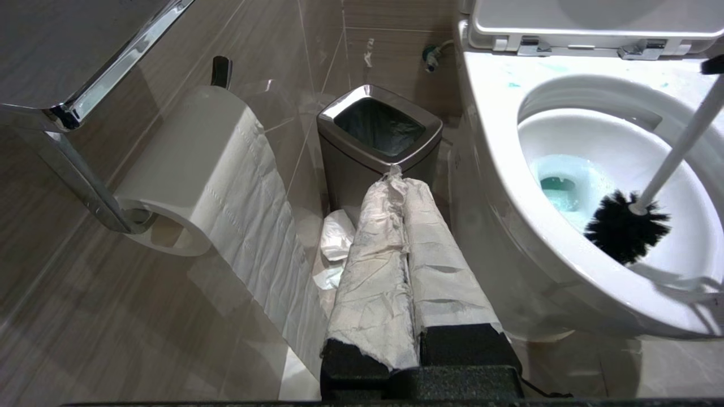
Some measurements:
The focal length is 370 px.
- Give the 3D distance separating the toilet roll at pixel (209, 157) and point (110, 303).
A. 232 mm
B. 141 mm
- B.
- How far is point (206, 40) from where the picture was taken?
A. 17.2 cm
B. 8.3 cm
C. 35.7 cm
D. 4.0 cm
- C.
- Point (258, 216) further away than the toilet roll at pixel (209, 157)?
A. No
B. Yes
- B.
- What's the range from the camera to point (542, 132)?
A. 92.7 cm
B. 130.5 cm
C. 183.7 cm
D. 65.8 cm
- D.
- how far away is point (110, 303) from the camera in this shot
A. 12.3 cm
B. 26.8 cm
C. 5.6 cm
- B.
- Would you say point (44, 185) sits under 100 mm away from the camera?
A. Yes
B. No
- B.
